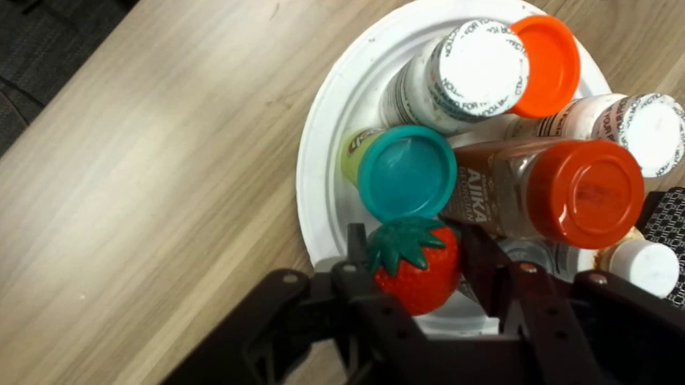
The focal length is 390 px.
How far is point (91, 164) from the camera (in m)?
0.21
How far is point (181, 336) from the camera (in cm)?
22.9
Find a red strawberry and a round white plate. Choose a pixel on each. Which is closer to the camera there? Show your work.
Red strawberry: pixel (412, 244), depth ≈ 15.7 cm
Round white plate: pixel (343, 113), depth ≈ 21.6 cm
Comparison: 15.7 < 21.6
Answer: red strawberry
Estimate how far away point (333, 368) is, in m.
0.25
